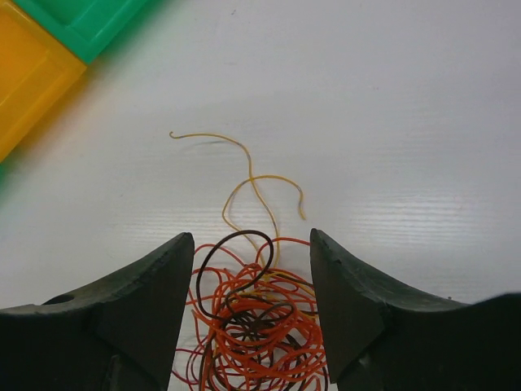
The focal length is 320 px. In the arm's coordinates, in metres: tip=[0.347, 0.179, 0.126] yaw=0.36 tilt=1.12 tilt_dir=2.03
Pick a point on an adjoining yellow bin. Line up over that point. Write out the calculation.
Adjoining yellow bin: pixel (38, 69)
Going straight down, the gripper lands at: (284, 253)
Offset right in the picture ≈ -0.192 m
Offset up in the picture ≈ 0.151 m
Picture right, in the arm's axes = (cos(yaw), sin(yaw)) = (cos(0.36), sin(0.36)) = (0.936, 0.352)
Picture up, in the arm's axes = (-sin(yaw), cos(yaw)) = (-0.352, 0.936)
Move = offset right · picture right + offset up · picture up = -0.192 · (0.936, 0.352) + 0.151 · (-0.352, 0.936) = (-0.233, 0.074) m
Target = tip + move = (0.347, 0.179) + (-0.233, 0.074) = (0.114, 0.253) m
Length of the move = √((-0.233)² + 0.074²) = 0.244 m
Lined up to begin with (within 0.02 m)? 0.244 ≥ 0.02, so no
